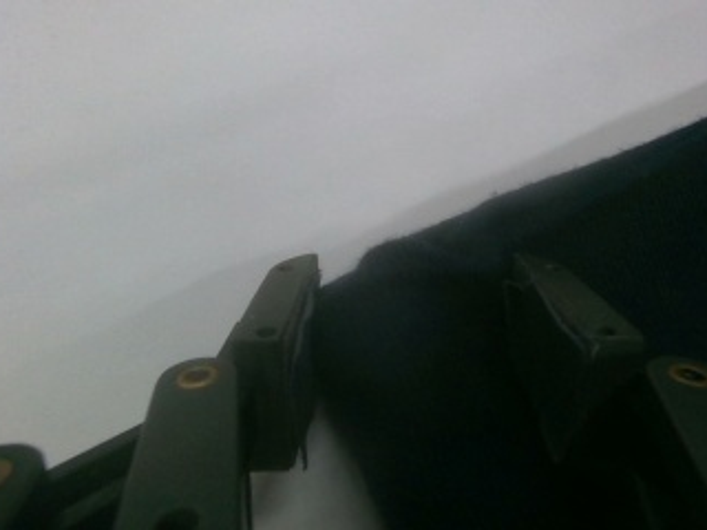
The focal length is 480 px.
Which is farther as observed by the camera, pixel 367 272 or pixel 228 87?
pixel 228 87

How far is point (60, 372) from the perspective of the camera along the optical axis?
99 millimetres

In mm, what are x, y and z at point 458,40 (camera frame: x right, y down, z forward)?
(38, -80, 170)

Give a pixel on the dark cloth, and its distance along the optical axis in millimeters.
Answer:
(436,352), 93 millimeters

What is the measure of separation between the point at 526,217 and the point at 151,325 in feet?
0.306

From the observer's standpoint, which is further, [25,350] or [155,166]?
[155,166]

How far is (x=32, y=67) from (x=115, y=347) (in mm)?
88

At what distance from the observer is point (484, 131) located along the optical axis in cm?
15.1

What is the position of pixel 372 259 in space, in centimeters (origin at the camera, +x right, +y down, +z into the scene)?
(0.4, -0.1, 10.4)

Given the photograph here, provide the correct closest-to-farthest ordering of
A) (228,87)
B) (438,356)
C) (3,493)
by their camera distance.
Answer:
(3,493) < (438,356) < (228,87)

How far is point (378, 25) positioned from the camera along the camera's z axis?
16.8 cm

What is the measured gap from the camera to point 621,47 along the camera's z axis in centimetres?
18.5

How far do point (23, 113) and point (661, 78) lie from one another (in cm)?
21.4

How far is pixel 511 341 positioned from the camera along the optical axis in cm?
9.4

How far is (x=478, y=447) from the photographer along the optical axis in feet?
0.281

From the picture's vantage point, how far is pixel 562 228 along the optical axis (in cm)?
12.0

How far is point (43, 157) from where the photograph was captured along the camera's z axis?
12.2 cm

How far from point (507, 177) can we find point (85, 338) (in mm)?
117
